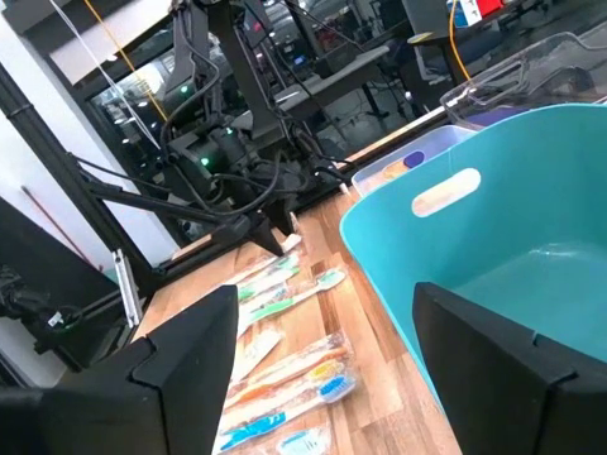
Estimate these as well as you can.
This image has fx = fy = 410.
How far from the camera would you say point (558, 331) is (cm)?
27.6 cm
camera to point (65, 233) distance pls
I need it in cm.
339.3 cm
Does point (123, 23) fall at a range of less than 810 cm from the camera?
yes
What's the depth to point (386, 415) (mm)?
289 mm
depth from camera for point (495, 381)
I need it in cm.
7.2 cm
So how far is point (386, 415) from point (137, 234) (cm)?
358.6 cm
